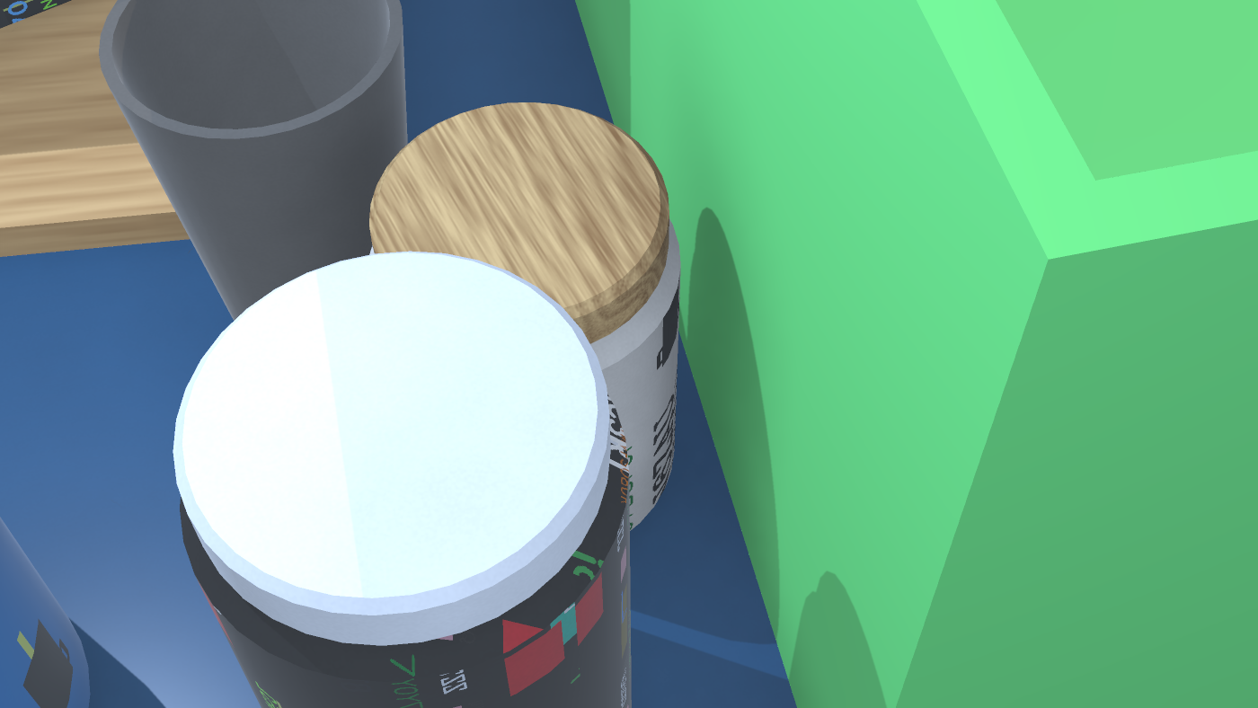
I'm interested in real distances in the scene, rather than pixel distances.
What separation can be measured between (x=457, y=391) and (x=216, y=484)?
4.3cm

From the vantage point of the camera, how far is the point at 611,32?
1.532ft

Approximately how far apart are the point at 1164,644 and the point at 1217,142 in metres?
0.246

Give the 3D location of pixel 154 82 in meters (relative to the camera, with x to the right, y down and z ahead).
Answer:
(-0.118, -0.068, 0.380)

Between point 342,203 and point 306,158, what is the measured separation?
0.022m

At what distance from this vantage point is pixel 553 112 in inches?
13.93

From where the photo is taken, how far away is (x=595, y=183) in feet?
1.118

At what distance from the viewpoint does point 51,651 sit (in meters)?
0.351

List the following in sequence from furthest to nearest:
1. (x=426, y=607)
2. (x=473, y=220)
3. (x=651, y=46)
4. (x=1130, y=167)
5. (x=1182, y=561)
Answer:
(x=1130, y=167) → (x=651, y=46) → (x=473, y=220) → (x=1182, y=561) → (x=426, y=607)

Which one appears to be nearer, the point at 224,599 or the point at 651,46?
the point at 224,599

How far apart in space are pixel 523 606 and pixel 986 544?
77mm

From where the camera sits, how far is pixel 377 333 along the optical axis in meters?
0.271

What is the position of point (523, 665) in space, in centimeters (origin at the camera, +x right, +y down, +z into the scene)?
(-1.8, 5.4, 26.4)

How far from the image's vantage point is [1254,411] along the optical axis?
0.223 metres

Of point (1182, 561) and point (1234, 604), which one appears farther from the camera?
point (1234, 604)

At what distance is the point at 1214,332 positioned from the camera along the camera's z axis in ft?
0.662

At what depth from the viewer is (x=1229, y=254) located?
7.38 inches
